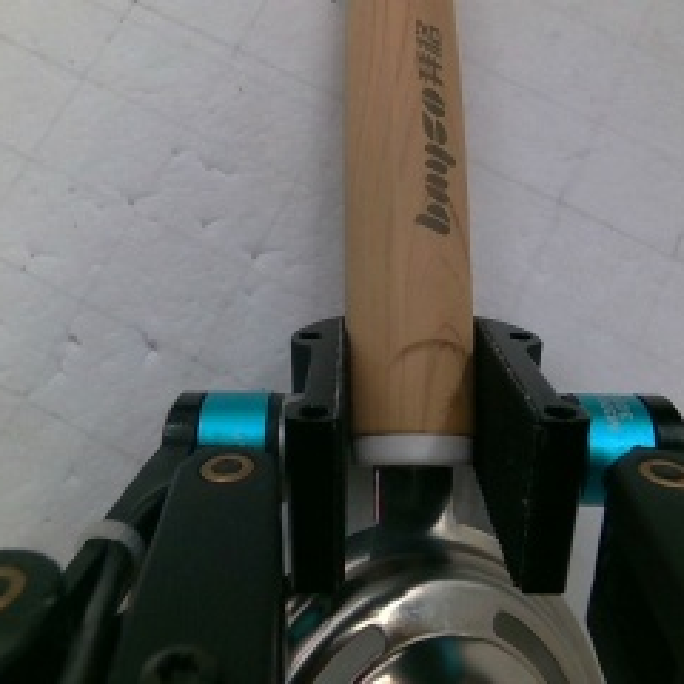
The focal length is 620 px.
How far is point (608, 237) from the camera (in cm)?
11.8
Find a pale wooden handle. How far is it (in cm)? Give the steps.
Position in the image: (406, 175)
Edges: (349, 218), (465, 218)
Size in pixels = 465 - 349 = 116 px
Physical size ≈ 1.7 cm
Depth = focal length × physical size / size in pixels = 620 × 1.7 / 116 = 9.1 cm
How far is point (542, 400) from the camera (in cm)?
7.1
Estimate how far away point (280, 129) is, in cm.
12.0
